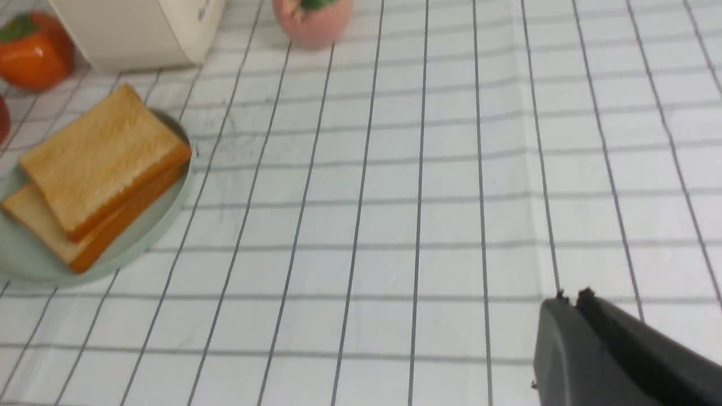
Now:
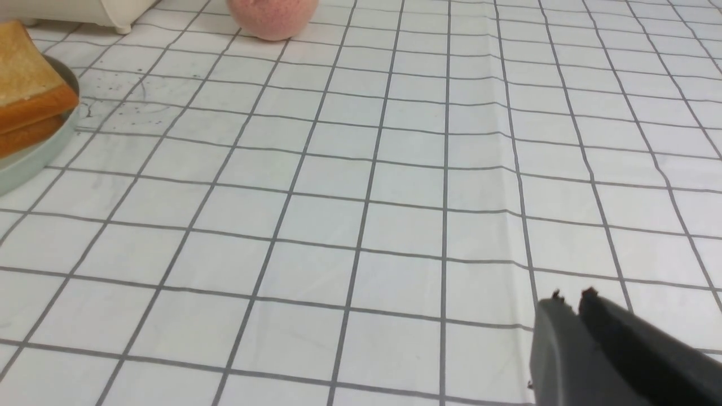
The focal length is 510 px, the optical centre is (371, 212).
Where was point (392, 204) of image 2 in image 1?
[439, 201]
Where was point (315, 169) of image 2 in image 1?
[376, 177]
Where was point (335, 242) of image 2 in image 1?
[400, 241]
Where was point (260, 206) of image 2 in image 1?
[340, 218]
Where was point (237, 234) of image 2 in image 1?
[328, 246]
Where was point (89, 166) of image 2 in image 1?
[211, 202]
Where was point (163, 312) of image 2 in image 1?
[290, 316]
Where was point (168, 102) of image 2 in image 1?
[253, 131]
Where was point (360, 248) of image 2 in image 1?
[419, 244]
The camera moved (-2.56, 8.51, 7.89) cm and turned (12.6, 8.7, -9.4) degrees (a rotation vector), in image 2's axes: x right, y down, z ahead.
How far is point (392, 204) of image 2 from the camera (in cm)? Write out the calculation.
Same point in image 1: (439, 201)
Lens distortion: small
Without the rotation = (439, 201) rotated by (-12.6, -8.7, 9.4) degrees = (353, 319)
Shift in y = 319 - 204 = 115 px
Pixels from centre = 319 - 212 = 107 px
Depth = (focal length * move down - pixels from centre * move ahead) / shift = (510 * 8.51 - 107 * 7.89) / 115 = (4340.1 - 844.23) / 115 = 3495.87 / 115 = 30.4 cm
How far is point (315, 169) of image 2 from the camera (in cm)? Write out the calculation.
Same point in image 1: (376, 177)
Lens distortion: small
Without the rotation = (376, 177) rotated by (-12.6, -8.7, 9.4) degrees = (294, 285)
Shift in y = 285 - 169 = 116 px
Pixels from centre = 285 - 212 = 73 px
Depth = (focal length * move down - pixels from centre * move ahead) / shift = (510 * 8.51 - 73 * 7.89) / 116 = (4340.1 - 575.97) / 116 = 3764.13 / 116 = 32.4 cm
